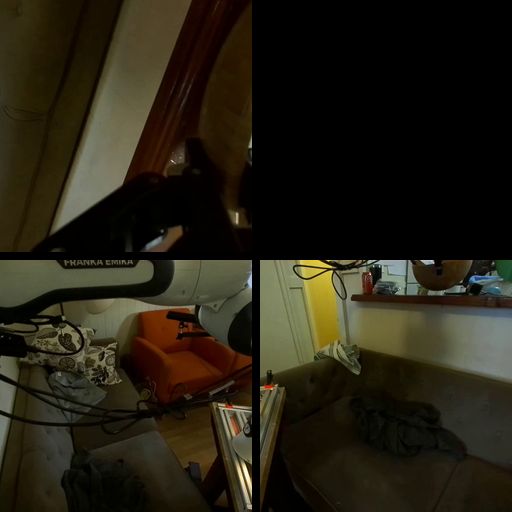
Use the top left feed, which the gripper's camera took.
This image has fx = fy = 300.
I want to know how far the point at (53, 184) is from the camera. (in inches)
27.0 inches
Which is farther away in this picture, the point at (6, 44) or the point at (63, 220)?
the point at (63, 220)
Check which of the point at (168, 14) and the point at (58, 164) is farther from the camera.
the point at (58, 164)
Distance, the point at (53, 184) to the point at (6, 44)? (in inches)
12.0 inches
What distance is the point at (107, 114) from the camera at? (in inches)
23.0 inches
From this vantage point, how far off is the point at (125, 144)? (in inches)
20.0 inches
